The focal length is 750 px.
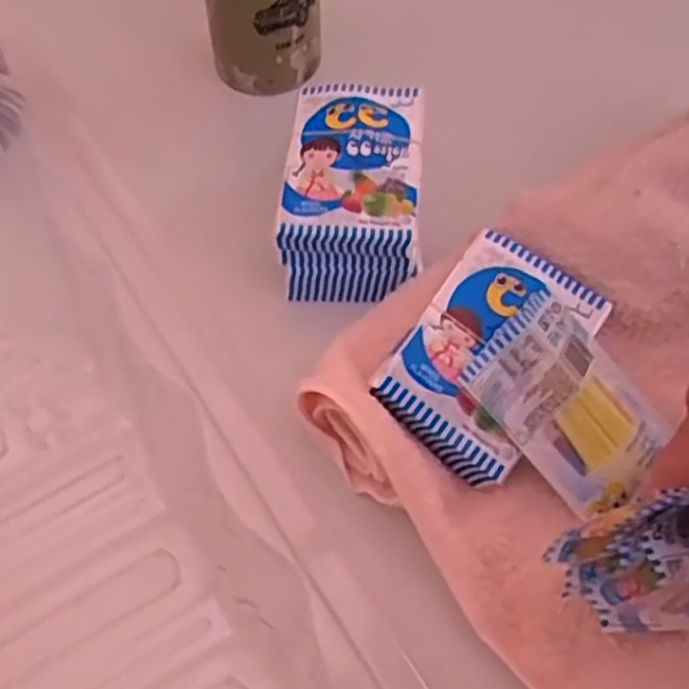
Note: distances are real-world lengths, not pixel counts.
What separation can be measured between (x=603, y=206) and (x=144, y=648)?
290 millimetres

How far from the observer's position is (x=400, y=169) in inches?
15.19

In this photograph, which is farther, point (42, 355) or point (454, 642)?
point (42, 355)

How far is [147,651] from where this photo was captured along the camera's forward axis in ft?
1.00

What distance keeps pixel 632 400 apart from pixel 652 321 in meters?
0.05

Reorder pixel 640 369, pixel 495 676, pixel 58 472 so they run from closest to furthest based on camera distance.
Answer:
pixel 495 676
pixel 58 472
pixel 640 369

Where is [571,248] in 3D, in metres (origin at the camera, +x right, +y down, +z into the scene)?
(0.108, -0.046, 0.375)

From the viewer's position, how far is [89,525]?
331 mm

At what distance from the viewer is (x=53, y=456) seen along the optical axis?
1.134 feet

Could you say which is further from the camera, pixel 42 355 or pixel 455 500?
pixel 42 355

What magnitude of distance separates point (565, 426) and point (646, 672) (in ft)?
0.33

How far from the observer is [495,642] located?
0.30 meters

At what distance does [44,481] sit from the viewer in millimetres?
340

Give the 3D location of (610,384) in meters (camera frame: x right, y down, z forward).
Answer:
(0.118, 0.019, 0.347)

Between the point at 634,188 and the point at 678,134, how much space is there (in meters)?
0.04

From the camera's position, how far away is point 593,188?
37.6 centimetres

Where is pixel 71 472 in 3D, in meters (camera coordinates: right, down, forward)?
(-0.129, 0.060, 0.343)

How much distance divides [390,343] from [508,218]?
0.09 metres

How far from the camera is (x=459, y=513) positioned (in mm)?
324

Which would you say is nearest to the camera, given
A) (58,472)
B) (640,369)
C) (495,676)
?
(495,676)

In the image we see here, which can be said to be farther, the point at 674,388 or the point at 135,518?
the point at 674,388

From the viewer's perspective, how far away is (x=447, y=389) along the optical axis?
0.33 m

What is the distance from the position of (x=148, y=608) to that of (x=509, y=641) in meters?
0.15
